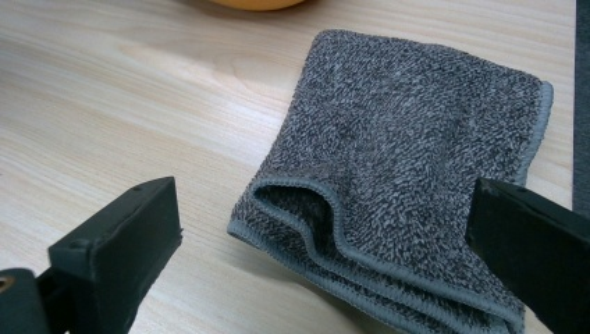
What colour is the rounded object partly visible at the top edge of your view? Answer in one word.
Orange
What distance is the folded grey towel at 411,173 from the camera at?
Around 12.9 cm
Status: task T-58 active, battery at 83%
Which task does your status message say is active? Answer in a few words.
Task T-58
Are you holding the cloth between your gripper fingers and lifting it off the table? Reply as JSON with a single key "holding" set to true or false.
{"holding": false}
Work out how far the surface at 302,284 is from the camera's viewpoint.
Around 14.5 cm
Is the surface at 63,120 less than 25 cm from the camera? Reply YES or NO.
YES
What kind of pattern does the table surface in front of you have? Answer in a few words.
light wood grain
How far does the surface at 340,98 lie from the point of view of this shot?
Around 17.0 cm
